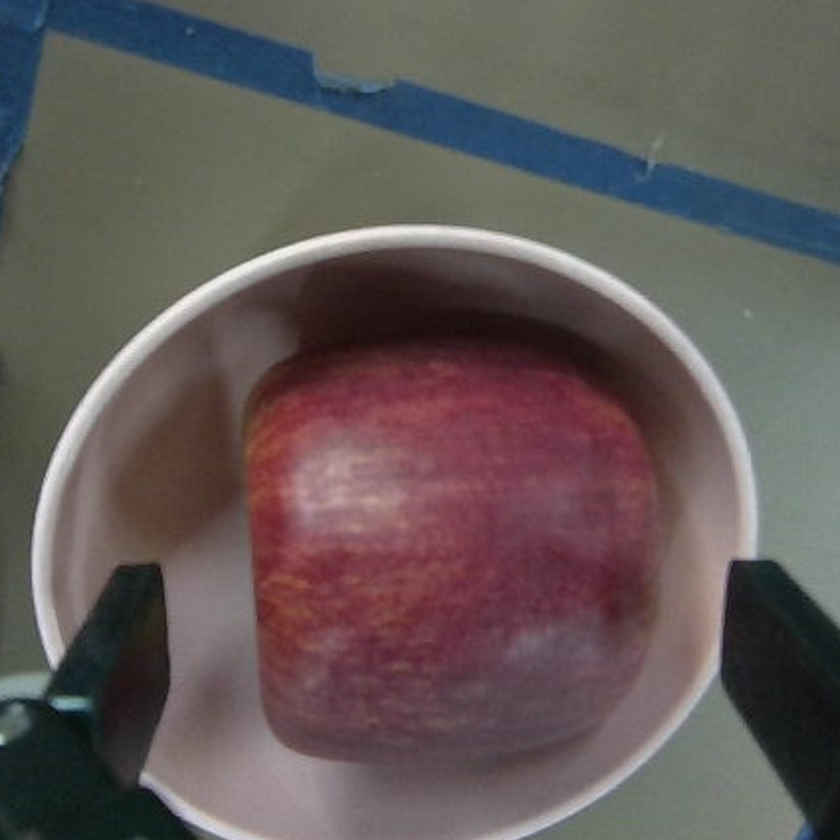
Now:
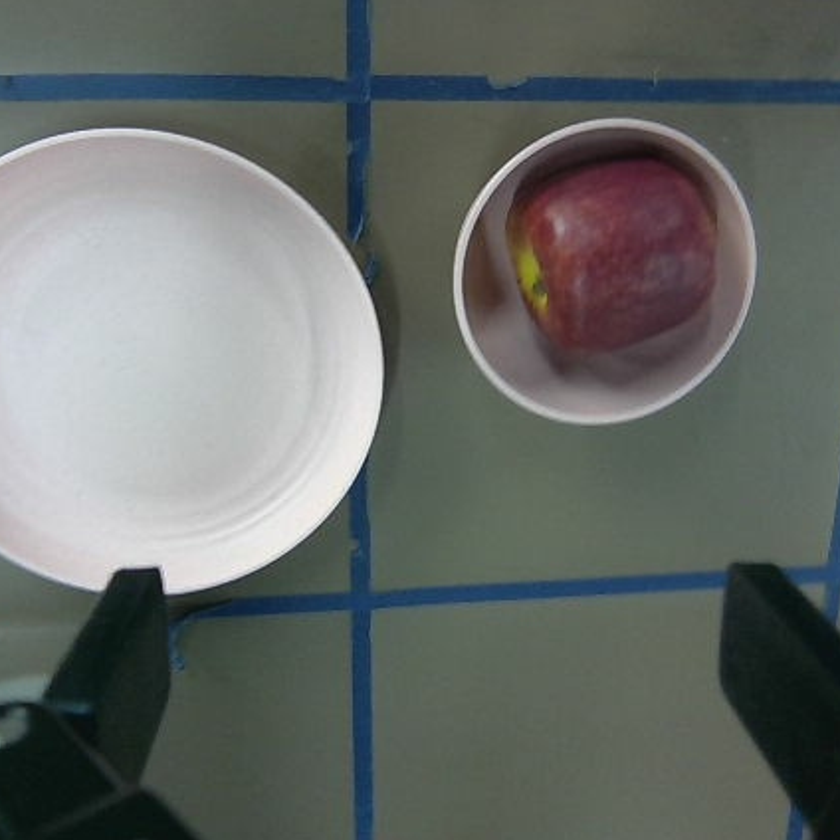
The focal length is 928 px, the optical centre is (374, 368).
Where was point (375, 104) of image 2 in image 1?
[55, 39]
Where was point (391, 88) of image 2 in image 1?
[96, 16]
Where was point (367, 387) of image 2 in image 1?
out of view
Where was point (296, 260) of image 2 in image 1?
out of view
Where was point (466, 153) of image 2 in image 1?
[233, 199]
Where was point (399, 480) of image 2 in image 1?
out of view
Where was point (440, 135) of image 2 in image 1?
[185, 148]
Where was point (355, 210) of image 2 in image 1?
out of view
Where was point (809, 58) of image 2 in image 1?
out of view
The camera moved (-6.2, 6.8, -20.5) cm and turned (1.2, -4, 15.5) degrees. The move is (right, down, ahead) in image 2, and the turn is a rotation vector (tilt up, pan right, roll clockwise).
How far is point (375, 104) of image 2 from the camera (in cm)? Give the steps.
Match in image 1: (55, 39)
Lens distortion: small
With the camera's turn undone = (55, 39) rotated by (-1.2, 4, -15.5) degrees = (56, 154)
Shift in x = 56 − 375 = -319 px
Pixels from centre = 56 − 374 = -318 px
Depth = (focal length × move right − pixels from centre × move ahead) / shift = (928 × (-6.2) − (-318) × (-20.5)) / (-319) = (-5753.6 − 6519) / (-319) = -12272.6 / (-319) = 38.5 cm
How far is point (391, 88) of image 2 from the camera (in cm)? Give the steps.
Match in image 1: (96, 16)
Lens distortion: small
With the camera's turn undone = (96, 16) rotated by (-1.2, 4, -15.5) degrees = (88, 121)
Shift in x = 88 − 391 = -303 px
Pixels from centre = 88 − 374 = -286 px
Depth = (focal length × move right − pixels from centre × move ahead) / shift = (928 × (-6.2) − (-286) × (-20.5)) / (-303) = (-5753.6 − 5863) / (-303) = -11616.6 / (-303) = 38.3 cm
